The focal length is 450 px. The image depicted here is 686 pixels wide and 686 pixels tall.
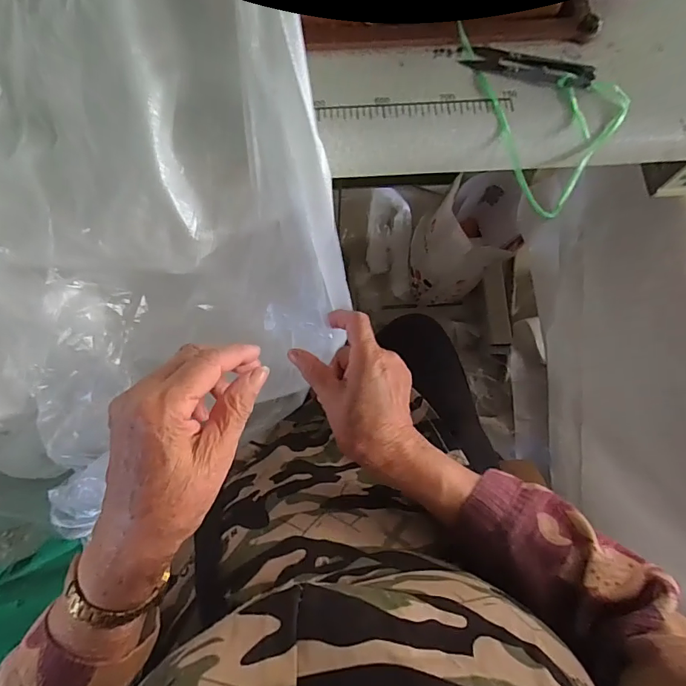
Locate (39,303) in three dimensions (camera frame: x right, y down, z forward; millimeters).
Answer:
(-239, -31, 351)

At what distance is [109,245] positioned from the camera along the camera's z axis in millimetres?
360

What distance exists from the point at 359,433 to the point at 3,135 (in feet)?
1.149

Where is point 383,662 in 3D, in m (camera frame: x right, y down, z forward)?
(0.017, 0.137, 0.191)

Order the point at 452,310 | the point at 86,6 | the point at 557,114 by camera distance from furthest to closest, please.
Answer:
the point at 452,310 → the point at 557,114 → the point at 86,6

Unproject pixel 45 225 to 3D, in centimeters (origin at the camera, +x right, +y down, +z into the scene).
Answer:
(-22.7, -8.9, 33.9)

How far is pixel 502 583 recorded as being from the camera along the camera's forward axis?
1.016 ft

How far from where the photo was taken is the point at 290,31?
29.0 cm

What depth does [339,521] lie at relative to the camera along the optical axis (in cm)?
34.8

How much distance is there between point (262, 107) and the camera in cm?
31.2

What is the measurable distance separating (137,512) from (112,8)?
1.069 feet

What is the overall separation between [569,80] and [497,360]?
2.344ft

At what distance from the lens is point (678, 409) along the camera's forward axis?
517 millimetres

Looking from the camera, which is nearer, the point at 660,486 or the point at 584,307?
the point at 660,486

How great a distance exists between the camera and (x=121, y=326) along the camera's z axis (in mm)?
394

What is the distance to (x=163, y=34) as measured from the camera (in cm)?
31.9

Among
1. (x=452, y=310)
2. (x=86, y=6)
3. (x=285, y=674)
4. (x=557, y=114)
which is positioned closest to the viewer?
(x=285, y=674)

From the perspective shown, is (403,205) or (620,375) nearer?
(620,375)

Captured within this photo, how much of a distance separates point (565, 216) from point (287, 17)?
52.9cm

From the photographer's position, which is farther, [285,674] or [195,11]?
[195,11]

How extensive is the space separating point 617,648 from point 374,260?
0.881 metres

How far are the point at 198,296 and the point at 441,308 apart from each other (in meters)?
0.748

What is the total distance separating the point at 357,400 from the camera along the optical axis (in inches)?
13.39
